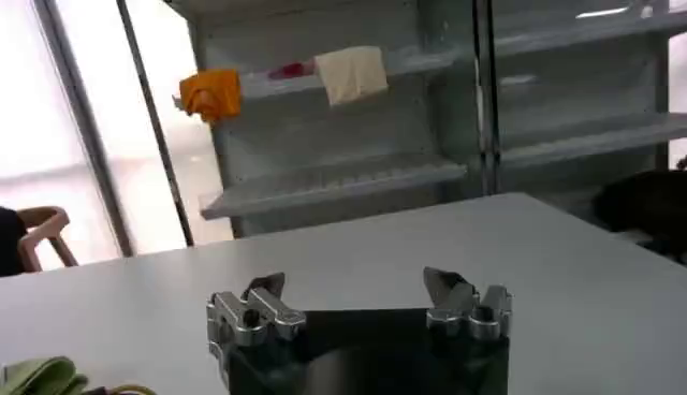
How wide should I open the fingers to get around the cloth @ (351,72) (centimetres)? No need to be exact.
~19 centimetres
